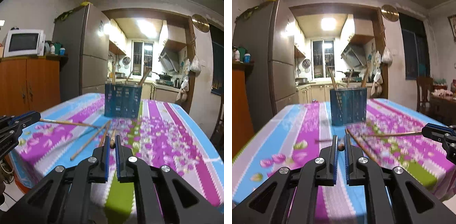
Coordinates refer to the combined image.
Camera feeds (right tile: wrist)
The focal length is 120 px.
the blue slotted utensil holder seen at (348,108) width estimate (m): 0.140
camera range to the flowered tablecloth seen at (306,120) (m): 0.518
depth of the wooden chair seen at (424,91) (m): 1.732
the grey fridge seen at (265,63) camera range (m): 0.799
